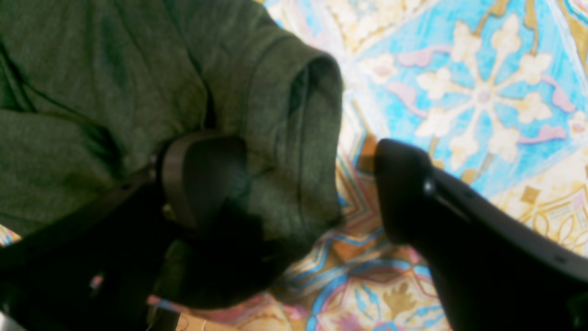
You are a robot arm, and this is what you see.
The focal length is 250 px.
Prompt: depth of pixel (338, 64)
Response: 10.8 centimeters

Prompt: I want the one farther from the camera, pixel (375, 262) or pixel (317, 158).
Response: pixel (375, 262)

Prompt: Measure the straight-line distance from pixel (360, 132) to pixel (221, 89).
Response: 6.4 centimeters

